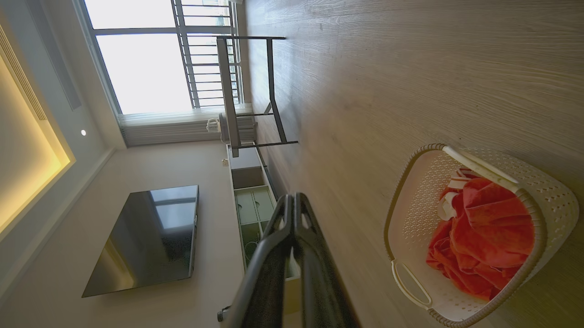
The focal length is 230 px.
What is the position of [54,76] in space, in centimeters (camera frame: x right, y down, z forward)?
(-267.7, -96.4, 240.3)

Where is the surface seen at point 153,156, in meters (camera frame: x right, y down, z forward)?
(-1.973, -0.080, 3.189)

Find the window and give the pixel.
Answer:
(146, 58)

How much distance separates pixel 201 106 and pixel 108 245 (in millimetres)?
2412

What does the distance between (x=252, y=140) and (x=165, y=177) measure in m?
1.350

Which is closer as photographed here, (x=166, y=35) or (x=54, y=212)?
(x=54, y=212)

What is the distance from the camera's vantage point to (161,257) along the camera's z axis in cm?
175.6

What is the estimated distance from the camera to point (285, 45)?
1.617 m

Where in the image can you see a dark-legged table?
[227,91]

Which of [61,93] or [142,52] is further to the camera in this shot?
[142,52]

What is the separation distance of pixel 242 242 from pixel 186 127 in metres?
2.489

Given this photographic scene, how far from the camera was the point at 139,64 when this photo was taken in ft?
10.240

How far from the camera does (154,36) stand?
301.9 centimetres

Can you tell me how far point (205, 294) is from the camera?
1581 millimetres

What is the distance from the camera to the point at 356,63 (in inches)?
32.07

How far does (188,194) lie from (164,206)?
25.2 cm

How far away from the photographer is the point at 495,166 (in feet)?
0.983

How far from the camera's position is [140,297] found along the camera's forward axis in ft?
5.032

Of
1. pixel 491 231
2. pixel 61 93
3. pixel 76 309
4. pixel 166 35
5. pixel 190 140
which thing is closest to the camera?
pixel 491 231
